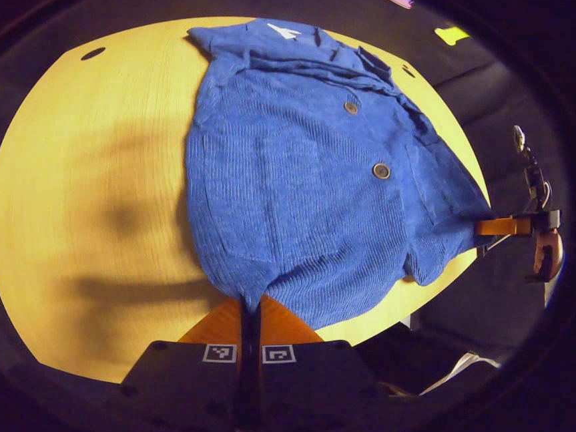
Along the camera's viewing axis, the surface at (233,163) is 184 mm out.
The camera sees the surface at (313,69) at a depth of 230 mm.
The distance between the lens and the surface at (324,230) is 197 mm.
